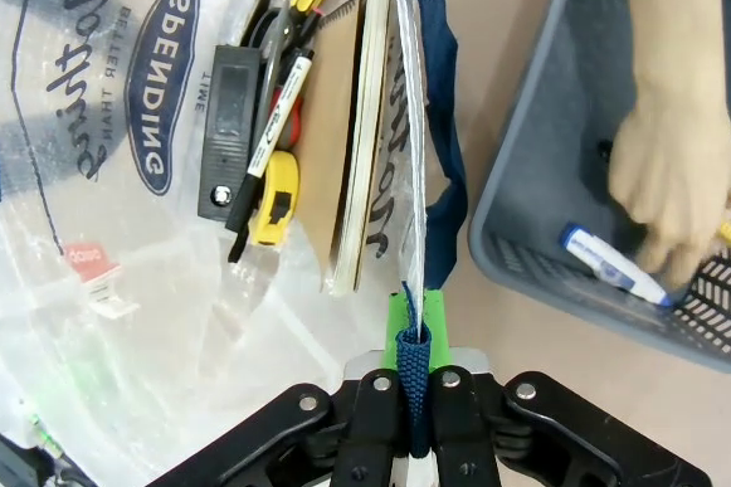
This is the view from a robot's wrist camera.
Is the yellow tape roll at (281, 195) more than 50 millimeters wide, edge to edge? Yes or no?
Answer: No.
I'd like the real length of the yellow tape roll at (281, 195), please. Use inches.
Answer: 2.5 inches.
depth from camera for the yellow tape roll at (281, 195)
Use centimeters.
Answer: 29.3 centimeters.
